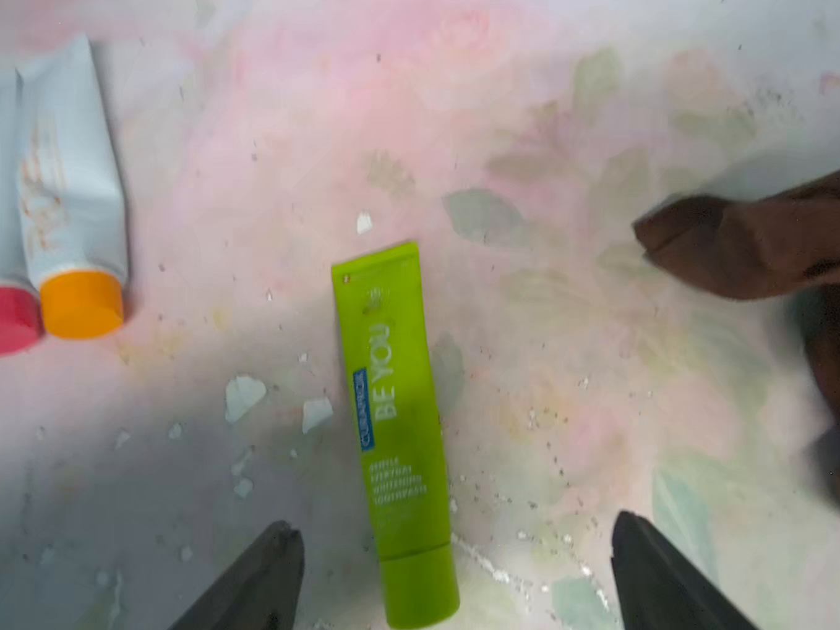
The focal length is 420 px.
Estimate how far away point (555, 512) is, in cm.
18.2
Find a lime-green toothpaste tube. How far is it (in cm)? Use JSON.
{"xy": [377, 281], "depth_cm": 19.8}
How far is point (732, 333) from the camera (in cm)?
21.0
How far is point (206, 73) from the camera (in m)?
0.246
